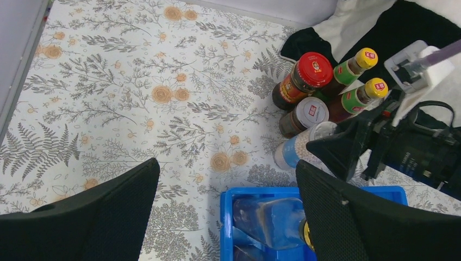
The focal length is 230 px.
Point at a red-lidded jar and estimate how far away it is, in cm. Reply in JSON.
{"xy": [309, 76], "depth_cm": 39.8}
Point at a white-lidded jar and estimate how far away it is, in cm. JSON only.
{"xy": [309, 113], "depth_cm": 42.6}
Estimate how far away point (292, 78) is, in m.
0.430
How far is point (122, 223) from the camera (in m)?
0.097
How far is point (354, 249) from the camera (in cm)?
8.0
